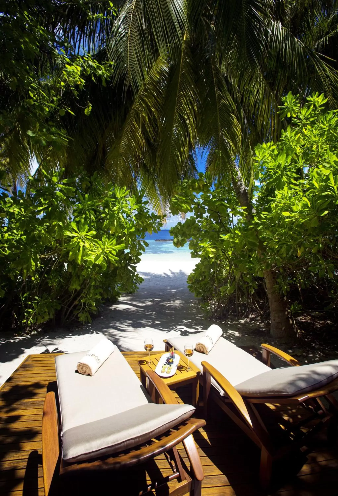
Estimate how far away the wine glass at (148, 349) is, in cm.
267.4
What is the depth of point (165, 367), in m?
2.311
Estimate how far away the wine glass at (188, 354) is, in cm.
252.1
